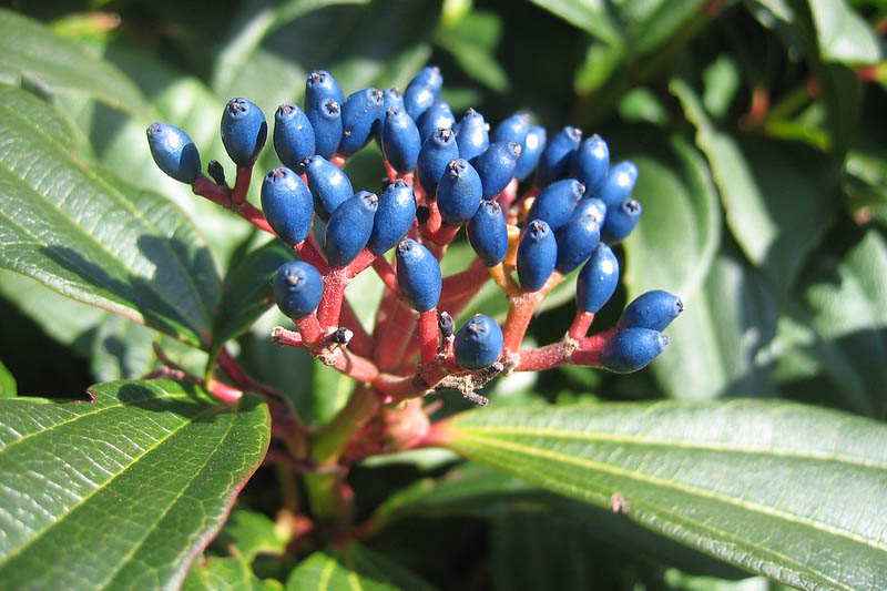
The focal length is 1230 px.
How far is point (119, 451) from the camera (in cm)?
10.5
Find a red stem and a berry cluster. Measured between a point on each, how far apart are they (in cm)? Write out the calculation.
Red stem: pixel (428, 335), depth ≈ 10.8 cm
Berry cluster: pixel (422, 231), depth ≈ 11.2 cm
Gap across the image ≈ 0.9 cm
Depth gap = 11.2 - 10.8 = 0.4 cm
Distance = sqrt(gap across the image^2 + depth gap^2) = sqrt(0.9^2 + 0.4^2) = 1.0 cm
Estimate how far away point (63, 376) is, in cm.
15.7
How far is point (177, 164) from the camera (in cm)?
11.0
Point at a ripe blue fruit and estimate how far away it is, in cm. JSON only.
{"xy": [287, 205], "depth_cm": 10.3}
